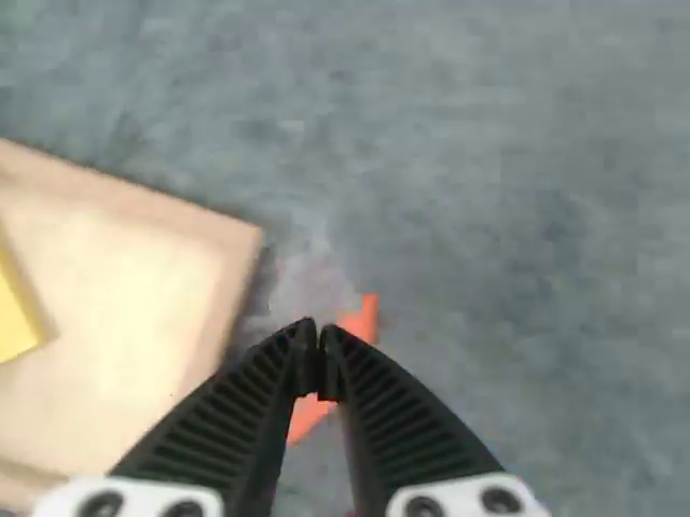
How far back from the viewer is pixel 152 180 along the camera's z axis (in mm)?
186

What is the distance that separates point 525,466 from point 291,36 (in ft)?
0.675

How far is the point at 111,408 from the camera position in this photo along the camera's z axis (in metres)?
0.186

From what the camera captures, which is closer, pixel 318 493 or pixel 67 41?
pixel 67 41

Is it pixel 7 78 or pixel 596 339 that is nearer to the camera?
pixel 7 78

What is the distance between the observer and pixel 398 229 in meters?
0.201

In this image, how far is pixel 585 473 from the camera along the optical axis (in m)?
0.219

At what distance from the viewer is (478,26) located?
199mm

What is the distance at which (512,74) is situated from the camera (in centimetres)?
20.3

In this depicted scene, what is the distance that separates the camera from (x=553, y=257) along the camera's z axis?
21.1cm

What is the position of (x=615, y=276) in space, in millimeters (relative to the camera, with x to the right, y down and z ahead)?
(115, 8, 216)

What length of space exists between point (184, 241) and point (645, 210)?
0.196 meters

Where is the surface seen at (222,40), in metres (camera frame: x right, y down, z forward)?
(-0.051, -0.083, 0.186)

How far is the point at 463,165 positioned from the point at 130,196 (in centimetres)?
13.1

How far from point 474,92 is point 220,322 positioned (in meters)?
0.139

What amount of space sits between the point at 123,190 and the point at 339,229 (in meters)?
0.083

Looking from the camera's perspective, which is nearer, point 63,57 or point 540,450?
point 63,57

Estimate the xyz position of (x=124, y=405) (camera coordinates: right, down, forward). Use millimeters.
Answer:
(-88, 56, 186)

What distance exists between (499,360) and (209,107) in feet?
0.518

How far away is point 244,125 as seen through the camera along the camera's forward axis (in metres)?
0.189

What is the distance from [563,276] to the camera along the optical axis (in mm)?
212
